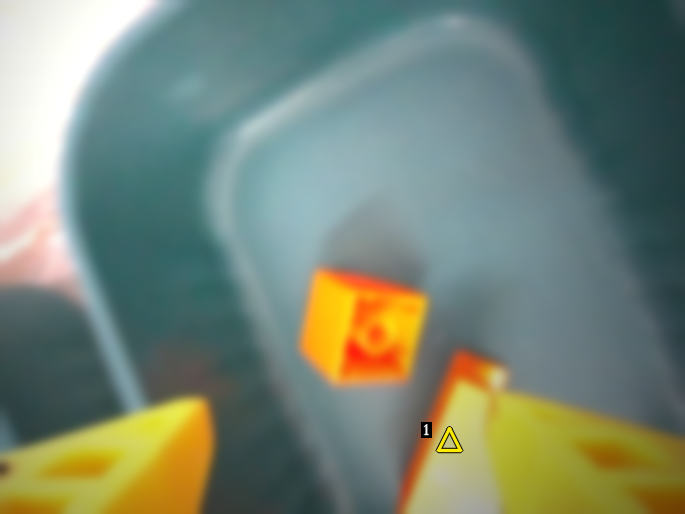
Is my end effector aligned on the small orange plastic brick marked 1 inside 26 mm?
no

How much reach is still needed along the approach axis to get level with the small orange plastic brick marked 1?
23 mm

